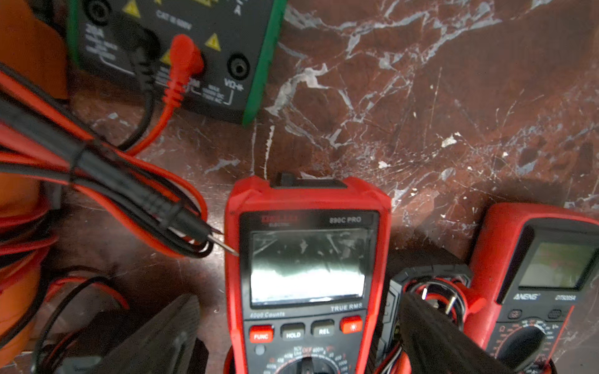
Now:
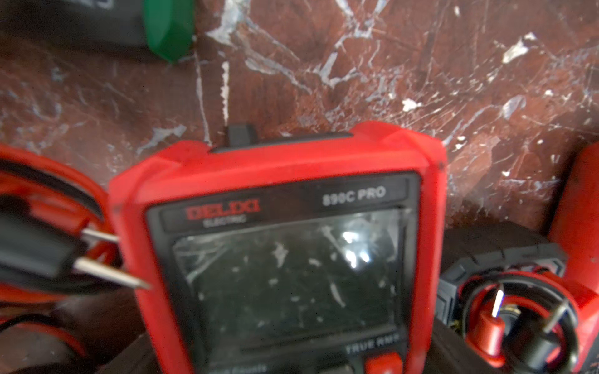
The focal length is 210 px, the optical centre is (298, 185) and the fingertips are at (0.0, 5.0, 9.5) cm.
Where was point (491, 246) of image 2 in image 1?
[426, 262]
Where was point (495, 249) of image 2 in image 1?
[428, 264]
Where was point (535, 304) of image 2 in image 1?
[445, 298]
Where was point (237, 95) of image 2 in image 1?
[276, 145]
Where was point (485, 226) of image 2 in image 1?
[427, 250]
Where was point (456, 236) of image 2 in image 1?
[406, 254]
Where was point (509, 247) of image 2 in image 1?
[436, 264]
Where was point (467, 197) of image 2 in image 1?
[417, 229]
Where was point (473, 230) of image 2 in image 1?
[418, 251]
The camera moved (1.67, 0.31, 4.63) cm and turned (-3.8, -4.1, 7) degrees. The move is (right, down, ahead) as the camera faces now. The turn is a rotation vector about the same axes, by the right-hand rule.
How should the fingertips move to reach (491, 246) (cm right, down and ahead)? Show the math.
Match in image 1: (426, 262)
Lens distortion: small
Corrected for the turn = (426, 262) rotated by (3.8, 4.1, -7) degrees = (453, 233)
Disparity in x = 453 - 491 = -38 px
Pixels from centre = 453 - 298 = 155 px
Depth = (focal length · move right - pixels from centre · move ahead) / disparity = (210 · 1.67 - 155 · 4.63) / (-38) = (350.7 - 717.65) / (-38) = -366.95 / (-38) = 9.7 cm
Right of the camera ≈ 8.9 cm
Down from the camera ≈ 2.6 cm
From the fingertips = (right, down, depth) - fingertips = (8.9, 2.6, 9.7) - (0.0, 5.0, 9.5) = (8.9, -2.4, 0.2) cm
Between the fingers? no
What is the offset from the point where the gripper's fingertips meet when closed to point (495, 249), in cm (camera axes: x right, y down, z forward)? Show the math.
Match in image 1: (428, 264)
Lens distortion: small
Corrected for the turn = (428, 264) rotated by (3.8, 4.1, -7) degrees = (455, 234)
Disparity in x = 455 - 495 = -40 px
Pixels from centre = 455 - 298 = 157 px
Depth = (focal length · move right - pixels from centre · move ahead) / disparity = (210 · 1.67 - 157 · 4.63) / (-40) = (350.7 - 726.91) / (-40) = -376.21 / (-40) = 9.4 cm
Right of the camera ≈ 8.9 cm
Down from the camera ≈ 2.7 cm
From the fingertips = (right, down, depth) - fingertips = (8.9, 2.7, 9.4) - (0.0, 5.0, 9.5) = (8.9, -2.3, -0.1) cm
Between the fingers? no
